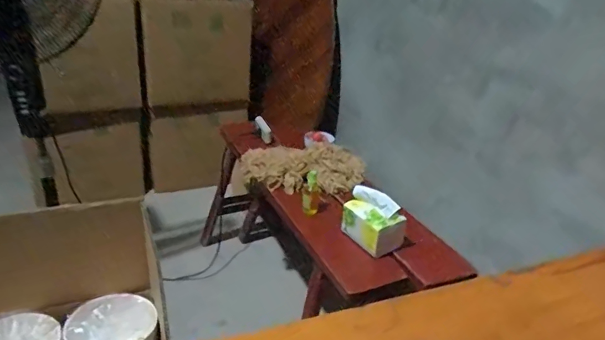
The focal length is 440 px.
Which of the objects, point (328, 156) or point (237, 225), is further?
point (237, 225)

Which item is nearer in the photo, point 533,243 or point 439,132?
point 533,243

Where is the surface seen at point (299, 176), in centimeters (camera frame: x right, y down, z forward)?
(-0.9, 2.1, 135.0)

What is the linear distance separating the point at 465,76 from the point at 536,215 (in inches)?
18.03

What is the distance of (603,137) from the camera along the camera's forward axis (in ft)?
3.010

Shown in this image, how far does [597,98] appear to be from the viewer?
919mm

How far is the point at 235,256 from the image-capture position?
173.3 cm

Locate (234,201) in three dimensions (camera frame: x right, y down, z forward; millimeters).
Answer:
(-269, 126, 1757)

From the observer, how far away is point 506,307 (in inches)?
24.35

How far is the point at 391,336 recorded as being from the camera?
573mm

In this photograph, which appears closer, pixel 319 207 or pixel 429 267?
pixel 429 267

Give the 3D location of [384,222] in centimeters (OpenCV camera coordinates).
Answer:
(19.3, 12.3, 104.2)

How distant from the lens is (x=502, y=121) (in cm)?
117.2

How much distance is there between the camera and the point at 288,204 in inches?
49.85

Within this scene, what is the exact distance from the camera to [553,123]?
101.8cm

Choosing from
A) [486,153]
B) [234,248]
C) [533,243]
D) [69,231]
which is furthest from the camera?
[234,248]

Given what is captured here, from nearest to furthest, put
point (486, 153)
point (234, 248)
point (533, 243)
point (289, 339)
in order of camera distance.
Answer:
point (289, 339), point (533, 243), point (486, 153), point (234, 248)

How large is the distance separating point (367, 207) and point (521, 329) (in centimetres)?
51.4

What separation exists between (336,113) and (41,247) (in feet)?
3.952

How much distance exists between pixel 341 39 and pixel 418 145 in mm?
531

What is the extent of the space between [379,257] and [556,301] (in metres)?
0.473

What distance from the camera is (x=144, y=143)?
4.805 ft

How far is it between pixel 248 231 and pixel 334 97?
2.220ft
